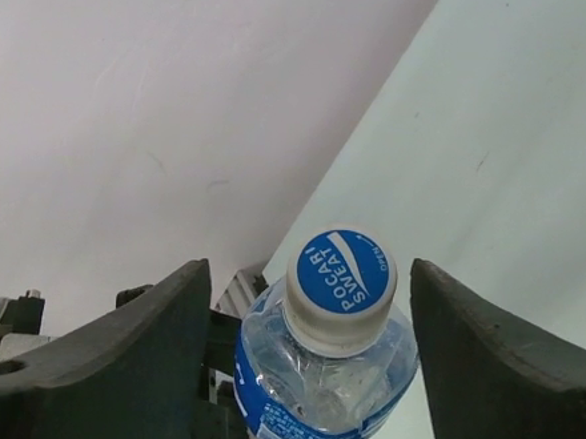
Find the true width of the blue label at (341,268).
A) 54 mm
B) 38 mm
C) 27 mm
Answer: C)
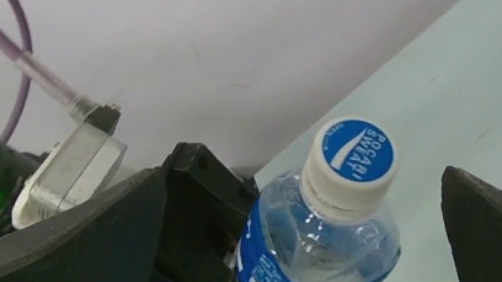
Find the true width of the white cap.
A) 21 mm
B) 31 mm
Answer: B)
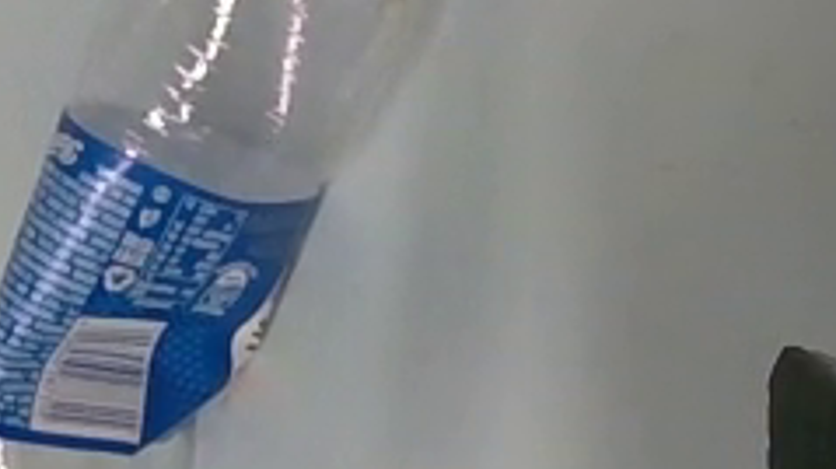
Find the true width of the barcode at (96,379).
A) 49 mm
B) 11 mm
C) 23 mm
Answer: C)
